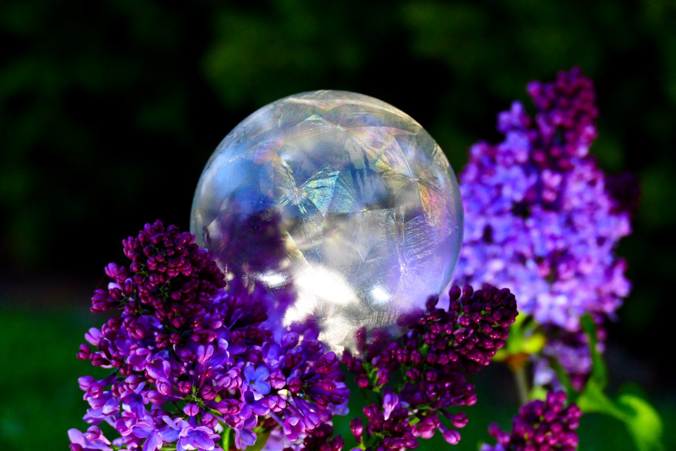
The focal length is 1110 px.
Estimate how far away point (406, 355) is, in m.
0.38
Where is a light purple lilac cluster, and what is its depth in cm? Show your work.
Position in the image: (550, 214)
Endpoints: (536, 82), (574, 374)
Apparent span = √((574 - 536)² + (374 - 82)²) = 294 px
Physical span ≈ 12.4 cm
Distance = focal length · physical span / apparent span = 1110 · 12.4 / 294 = 46.8 cm
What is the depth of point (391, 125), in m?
0.39
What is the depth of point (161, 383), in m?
0.35
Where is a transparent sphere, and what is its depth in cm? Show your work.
Position in the image: (332, 212)
Endpoints: (207, 163), (456, 261)
Apparent span = √((456 - 207)² + (261 - 163)²) = 268 px
Physical span ≈ 9.1 cm
Distance = focal length · physical span / apparent span = 1110 · 9.1 / 268 = 37.7 cm
